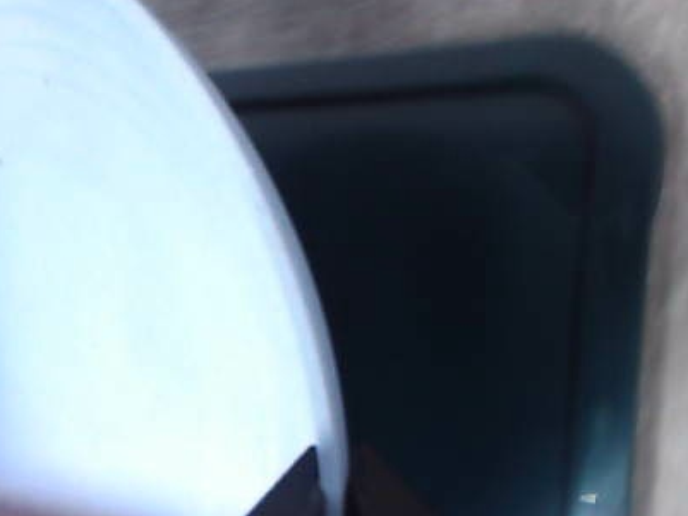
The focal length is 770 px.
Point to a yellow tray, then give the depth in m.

no yellow tray in view

